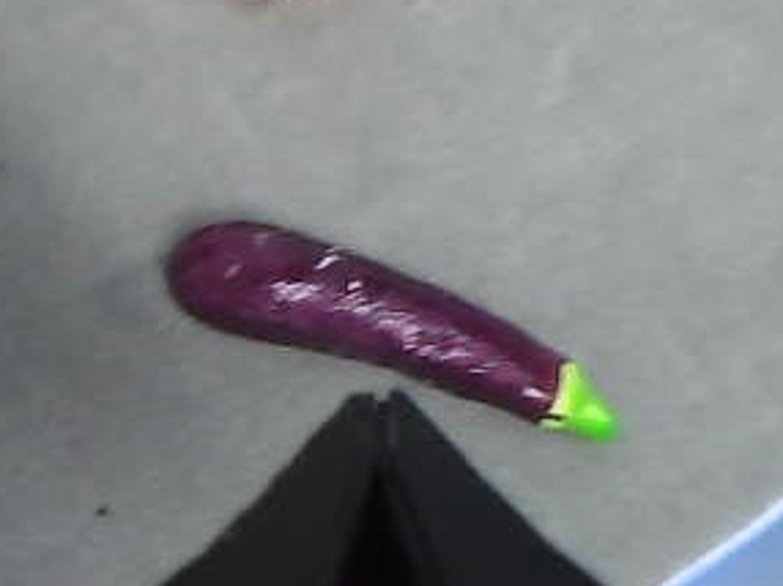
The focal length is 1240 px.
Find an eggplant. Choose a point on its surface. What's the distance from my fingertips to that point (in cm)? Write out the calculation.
Where the fingertips would meet: pixel (387, 481), depth ≈ 12.3 cm
Eggplant: pixel (266, 283), depth ≈ 43.2 cm
Ahead = object depth - fingertip depth = 43.2 - 12.3 = 30.9 cm
Right of the fingertips ≈ -3.9 cm
Down from the fingertips ≈ 0.5 cm
Total distance = √(ahead² + right² + down²) = √(30.9² + (-3.9)² + 0.5²) = 31.1 cm
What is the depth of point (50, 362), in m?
0.442
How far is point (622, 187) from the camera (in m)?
0.523
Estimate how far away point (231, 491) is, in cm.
43.4
